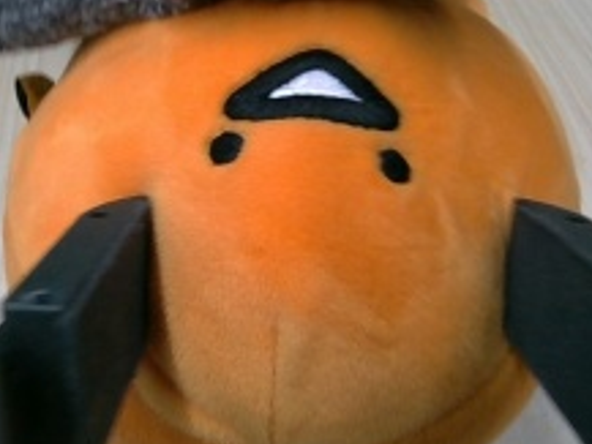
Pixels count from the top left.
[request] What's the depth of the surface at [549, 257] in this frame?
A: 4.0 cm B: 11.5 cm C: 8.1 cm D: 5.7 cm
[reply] C: 8.1 cm
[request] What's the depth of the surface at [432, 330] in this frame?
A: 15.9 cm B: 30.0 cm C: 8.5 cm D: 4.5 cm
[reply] C: 8.5 cm
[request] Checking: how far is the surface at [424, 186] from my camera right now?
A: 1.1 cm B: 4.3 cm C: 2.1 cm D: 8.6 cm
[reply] D: 8.6 cm
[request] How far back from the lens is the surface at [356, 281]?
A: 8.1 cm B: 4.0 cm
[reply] A: 8.1 cm
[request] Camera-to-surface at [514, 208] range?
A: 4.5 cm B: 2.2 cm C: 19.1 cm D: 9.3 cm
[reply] D: 9.3 cm
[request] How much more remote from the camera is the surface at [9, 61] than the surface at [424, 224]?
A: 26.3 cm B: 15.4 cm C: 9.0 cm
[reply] B: 15.4 cm
